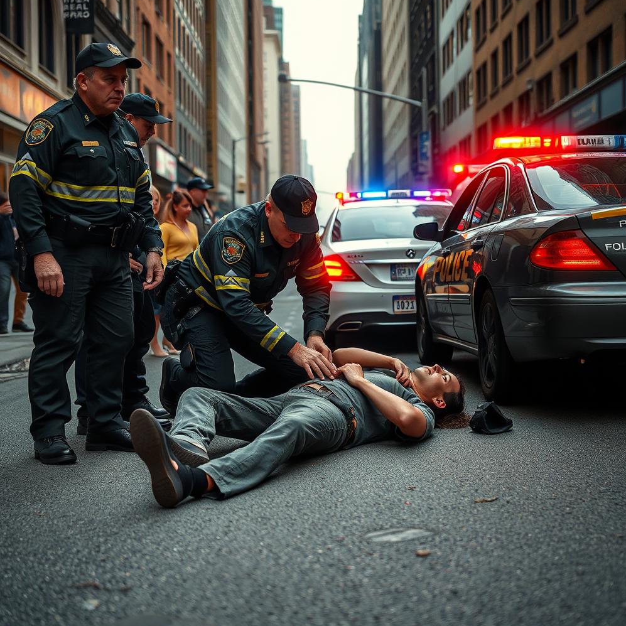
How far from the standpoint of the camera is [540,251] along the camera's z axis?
17.8 ft

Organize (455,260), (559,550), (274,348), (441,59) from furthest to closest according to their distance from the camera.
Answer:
(441,59) > (455,260) > (274,348) > (559,550)

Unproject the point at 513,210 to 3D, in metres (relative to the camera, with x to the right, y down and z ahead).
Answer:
(1.29, -0.66, 6.25)

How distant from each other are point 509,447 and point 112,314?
2.15 meters

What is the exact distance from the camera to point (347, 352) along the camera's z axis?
5208mm

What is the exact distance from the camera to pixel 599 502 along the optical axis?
144 inches

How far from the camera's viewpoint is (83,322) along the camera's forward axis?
4.96 meters

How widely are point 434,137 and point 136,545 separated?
56.2 meters

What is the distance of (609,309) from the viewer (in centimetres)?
523

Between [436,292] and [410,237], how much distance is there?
212 cm

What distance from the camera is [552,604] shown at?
8.46 ft

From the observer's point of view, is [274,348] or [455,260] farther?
[455,260]

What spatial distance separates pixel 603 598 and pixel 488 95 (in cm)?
3819

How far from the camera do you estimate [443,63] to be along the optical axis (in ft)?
177

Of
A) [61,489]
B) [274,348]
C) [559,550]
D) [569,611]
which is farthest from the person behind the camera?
[274,348]

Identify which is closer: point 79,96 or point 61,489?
point 61,489

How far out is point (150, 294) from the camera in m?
5.90

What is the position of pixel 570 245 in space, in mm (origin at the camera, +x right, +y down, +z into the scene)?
(1412, -368, 5326)

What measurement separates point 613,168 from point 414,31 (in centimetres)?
6774

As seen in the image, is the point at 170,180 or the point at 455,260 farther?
the point at 170,180

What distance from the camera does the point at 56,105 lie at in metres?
4.86

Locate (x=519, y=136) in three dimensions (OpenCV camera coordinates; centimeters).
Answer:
(159, -136, 749)

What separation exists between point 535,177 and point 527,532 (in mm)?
3420
